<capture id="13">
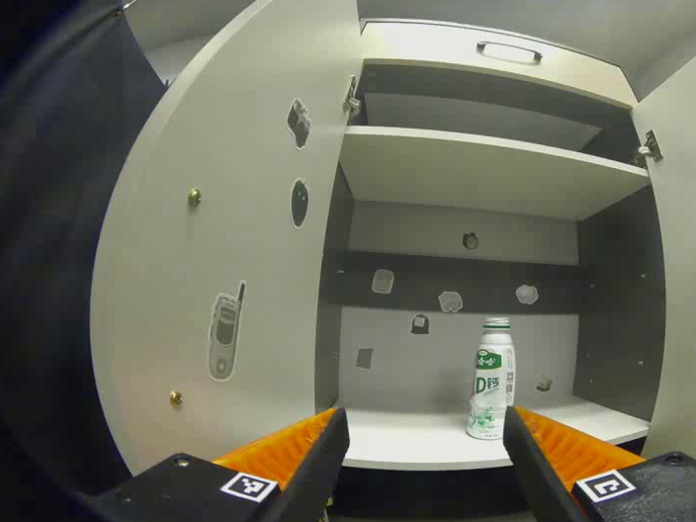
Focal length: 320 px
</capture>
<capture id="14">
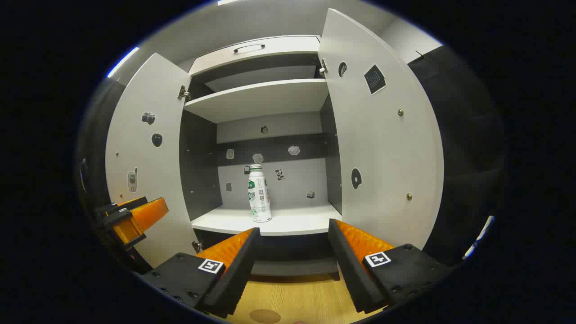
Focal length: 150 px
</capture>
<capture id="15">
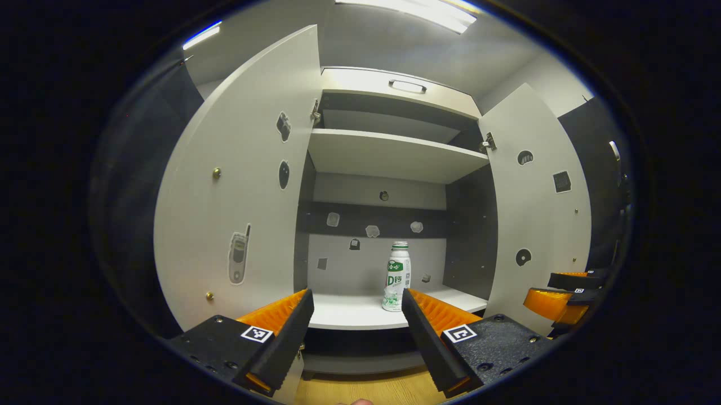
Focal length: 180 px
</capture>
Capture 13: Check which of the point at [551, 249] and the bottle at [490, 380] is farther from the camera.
the point at [551, 249]

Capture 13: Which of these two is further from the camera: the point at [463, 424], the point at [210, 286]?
the point at [463, 424]

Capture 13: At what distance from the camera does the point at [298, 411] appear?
around 26.4 centimeters

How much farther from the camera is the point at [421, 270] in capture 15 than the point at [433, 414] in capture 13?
10.3 centimeters

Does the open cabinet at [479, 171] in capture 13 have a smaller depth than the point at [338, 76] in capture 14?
no

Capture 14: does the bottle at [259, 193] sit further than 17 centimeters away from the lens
yes

